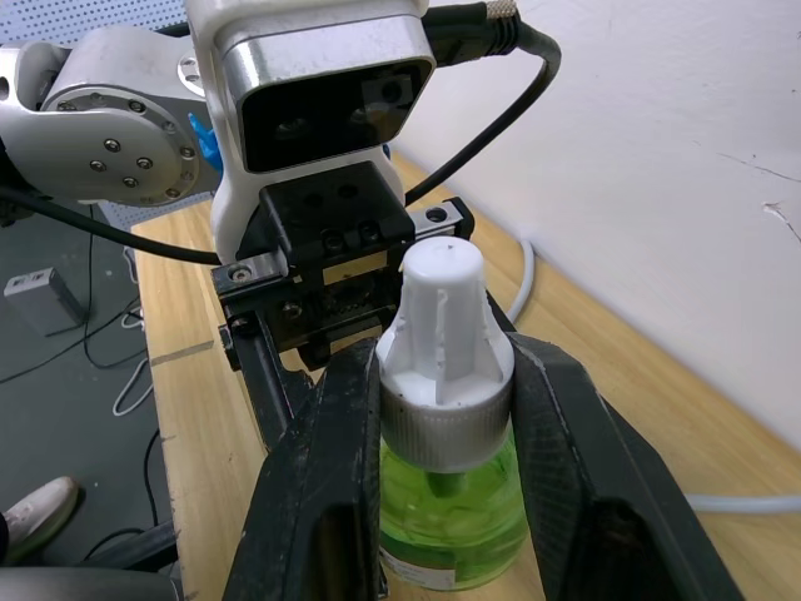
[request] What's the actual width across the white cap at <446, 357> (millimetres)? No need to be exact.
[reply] About 24 mm
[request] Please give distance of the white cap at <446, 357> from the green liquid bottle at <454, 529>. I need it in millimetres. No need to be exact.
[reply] About 43 mm
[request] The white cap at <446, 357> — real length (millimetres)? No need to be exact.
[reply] About 45 mm
